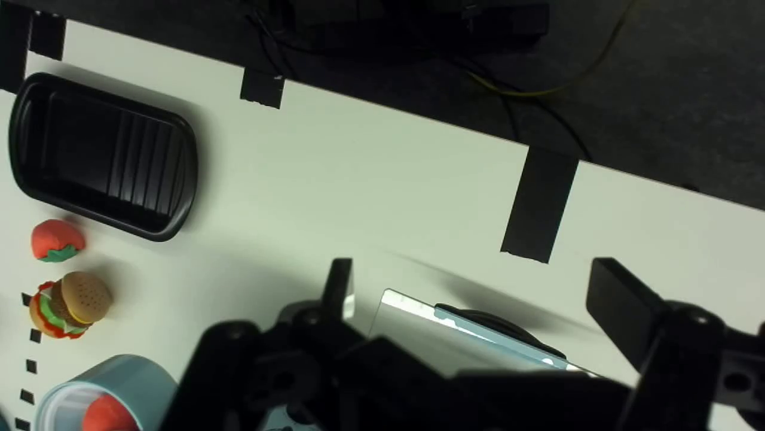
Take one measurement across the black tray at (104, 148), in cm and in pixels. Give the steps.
Physical size ≈ 15.3 cm
Edge pixels: (82, 215), (121, 97)
Apparent size = √((121 − 82)² + (215 − 97)²) = 124 px
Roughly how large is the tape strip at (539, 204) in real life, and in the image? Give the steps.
Physical size ≈ 11.2 cm
Edge pixels: (523, 257), (555, 152)
Apparent size = √((555 − 523)² + (257 − 152)²) = 110 px
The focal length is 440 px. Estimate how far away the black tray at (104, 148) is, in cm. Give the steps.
Distance from the camera = focal length × physical size ÷ apparent size = 440 × 15.3 ÷ 124 = 54.3 cm
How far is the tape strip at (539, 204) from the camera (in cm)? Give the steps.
Distance from the camera = focal length × physical size ÷ apparent size = 440 × 11.2 ÷ 110 = 44.8 cm
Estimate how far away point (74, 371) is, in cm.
62.4
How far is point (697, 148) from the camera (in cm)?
111.2
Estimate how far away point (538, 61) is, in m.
1.157
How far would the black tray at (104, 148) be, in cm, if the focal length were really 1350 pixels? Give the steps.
Distance from the camera = focal length × physical size ÷ apparent size = 1350 × 15.3 ÷ 124 = 166.6 cm
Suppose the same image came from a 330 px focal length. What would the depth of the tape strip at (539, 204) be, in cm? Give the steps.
Distance from the camera = focal length × physical size ÷ apparent size = 330 × 11.2 ÷ 110 = 33.6 cm
